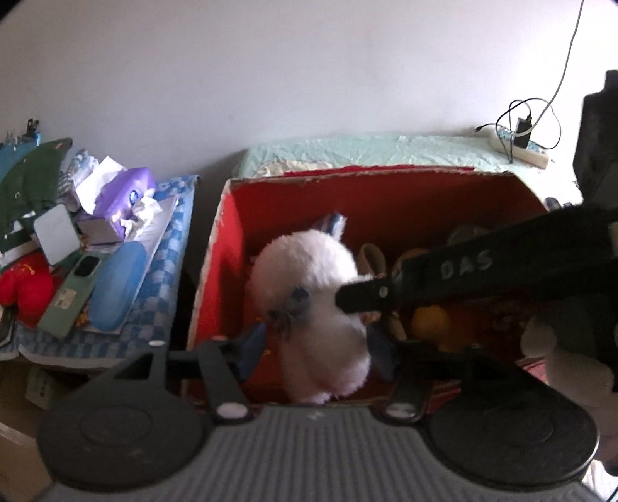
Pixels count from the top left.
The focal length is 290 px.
Query: Figure out whether the open red box seen at (232,247) or point (463,200) is nearer the camera. Use a full sentence. Answer NOT_FOUND if you can't see it.
Result: Weighing point (463,200) against the open red box seen at (232,247) for camera distance, the nearer is the open red box seen at (232,247).
Query: Find the white plush and give the pixel. Answer NOT_FOUND if you can't see it.
Result: (313,305)
Query: What's the camera's distance to point (379,213)? Use a full sentence.
Result: From the look of it, point (379,213) is 0.270 m from the camera.
Query: Any idea how far the blue checked cloth seen at (170,278) is from point (501,465)? Reply in plain English. Answer NOT_FOUND if you can't see it.
Result: Straight-line distance, the blue checked cloth seen at (170,278) to point (501,465): 0.399 m.
Query: Point to the blue case. Answer NOT_FOUND if you can't see it.
Result: (116,286)
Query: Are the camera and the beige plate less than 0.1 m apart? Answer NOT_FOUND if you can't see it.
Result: NOT_FOUND
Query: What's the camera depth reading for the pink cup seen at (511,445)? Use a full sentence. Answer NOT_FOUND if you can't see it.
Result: NOT_FOUND
